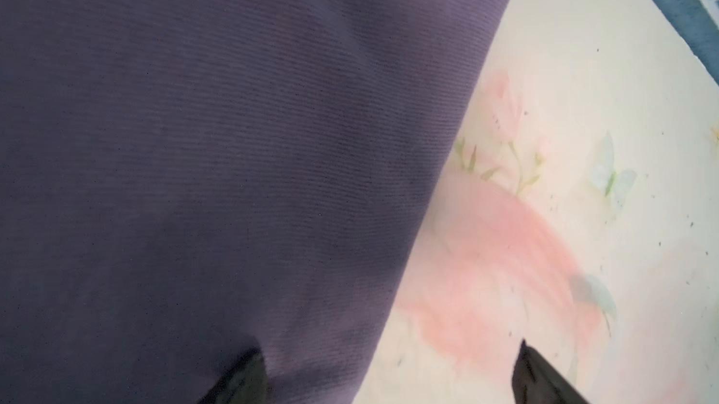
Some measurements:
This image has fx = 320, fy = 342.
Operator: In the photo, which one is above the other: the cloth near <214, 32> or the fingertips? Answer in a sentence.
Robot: The cloth near <214, 32> appears above the fingertips in the photo.
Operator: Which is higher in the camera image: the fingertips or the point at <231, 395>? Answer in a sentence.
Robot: In the camera image, the fingertips appear higher than the point at <231, 395>.
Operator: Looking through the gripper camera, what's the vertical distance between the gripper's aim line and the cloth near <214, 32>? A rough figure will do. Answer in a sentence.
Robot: In the tool frame, the up-or-down offset from the tool line to the cloth near <214, 32> is 78 mm up.
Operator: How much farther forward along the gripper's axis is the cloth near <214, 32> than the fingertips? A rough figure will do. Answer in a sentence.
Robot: The forward offset of the cloth near <214, 32> from the gripper's fingertips along the approach axis is 27 mm.
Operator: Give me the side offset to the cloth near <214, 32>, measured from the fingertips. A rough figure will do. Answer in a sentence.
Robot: Laterally, the cloth near <214, 32> lies away from the gripper tips by 47 mm to the left.
